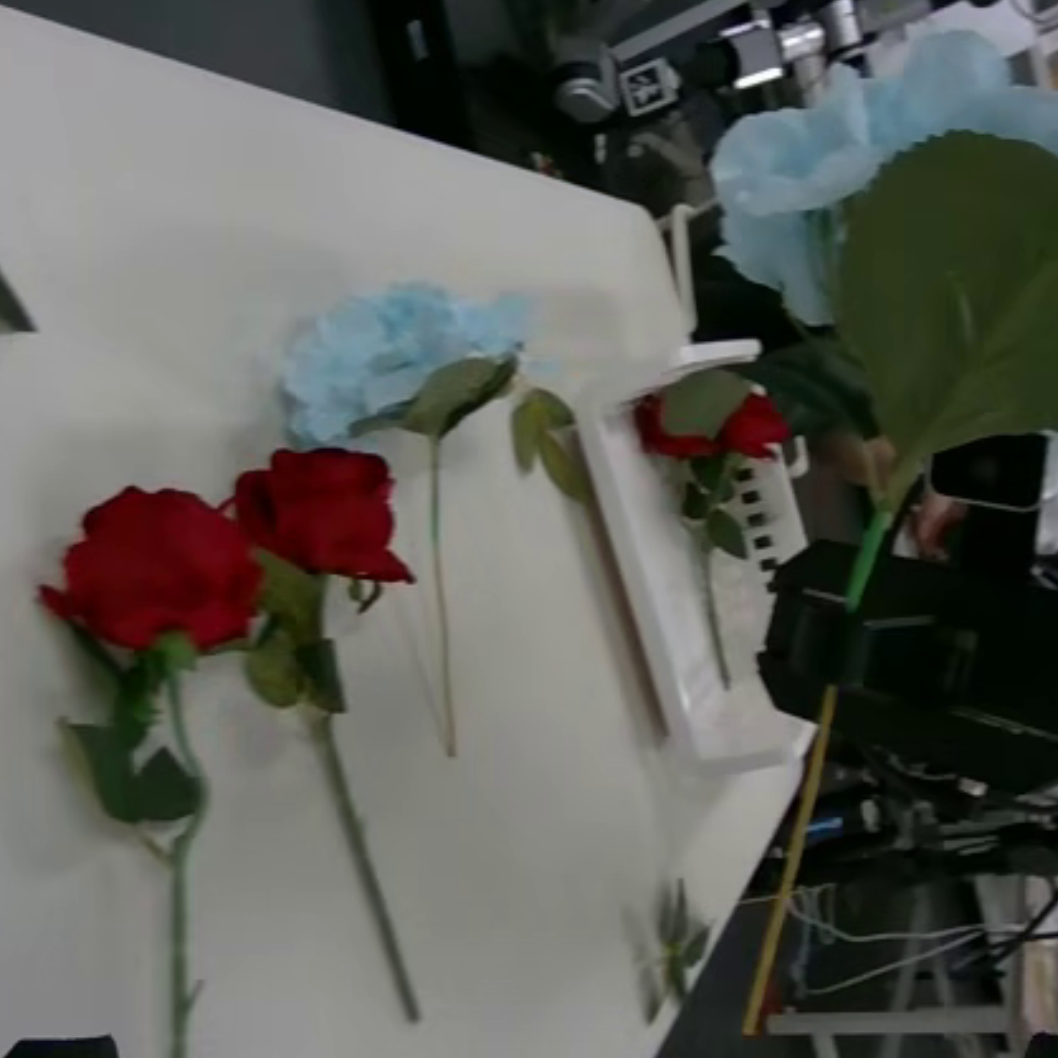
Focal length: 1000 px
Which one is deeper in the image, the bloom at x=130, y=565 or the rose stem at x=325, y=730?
The rose stem is more distant.
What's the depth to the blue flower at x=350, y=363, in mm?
Roughly 540 mm from the viewpoint.
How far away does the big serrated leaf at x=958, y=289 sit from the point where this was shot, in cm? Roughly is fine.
Depth: 24 cm.
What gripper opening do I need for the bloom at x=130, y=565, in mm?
That'd be about 70 mm.
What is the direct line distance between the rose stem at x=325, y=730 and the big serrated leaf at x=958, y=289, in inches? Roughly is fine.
The distance is about 15 in.
